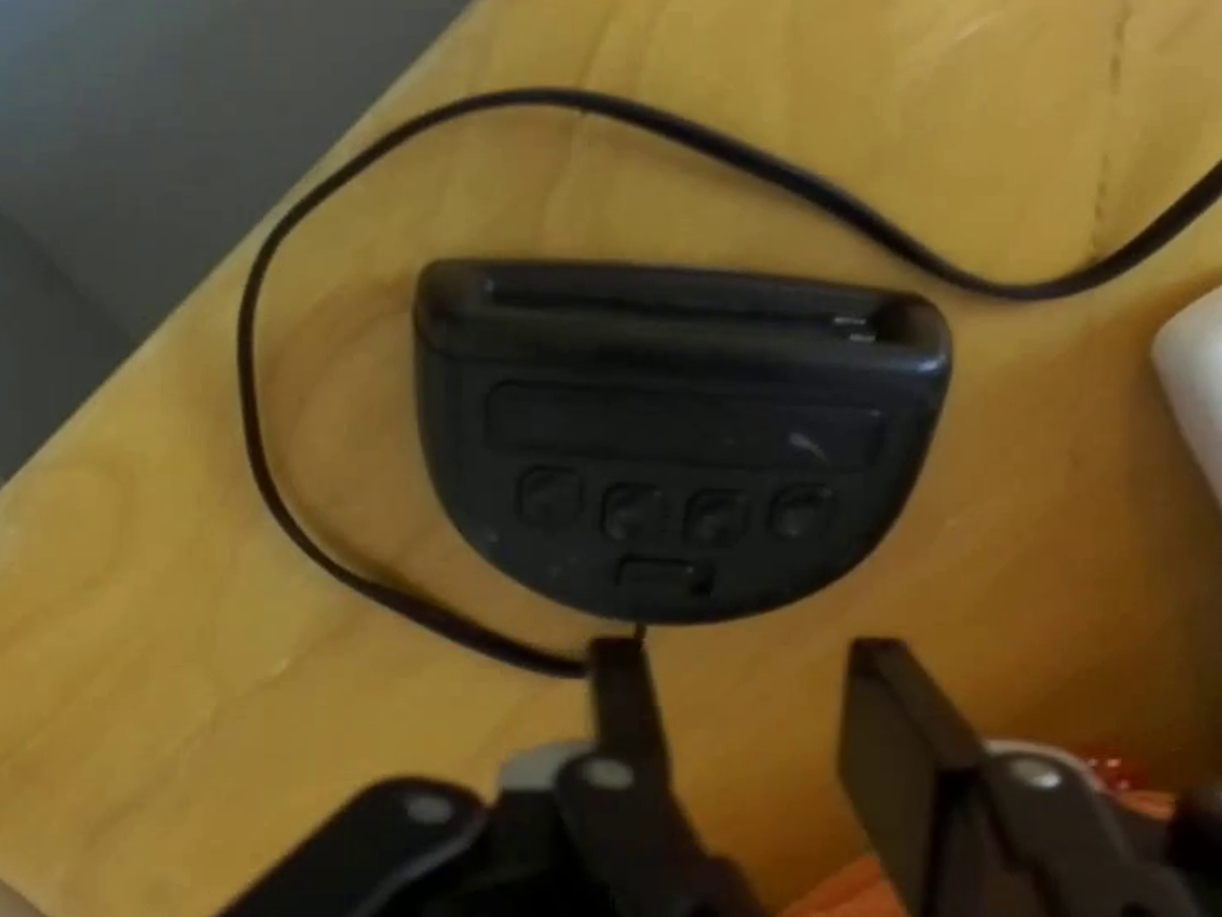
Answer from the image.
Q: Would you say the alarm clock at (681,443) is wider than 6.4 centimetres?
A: Yes.
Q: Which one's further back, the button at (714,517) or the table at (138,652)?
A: the table
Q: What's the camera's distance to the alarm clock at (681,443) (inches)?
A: Somewhere near 8.6 inches.
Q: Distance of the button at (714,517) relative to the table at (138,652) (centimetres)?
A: Best guess: 13.5 centimetres.
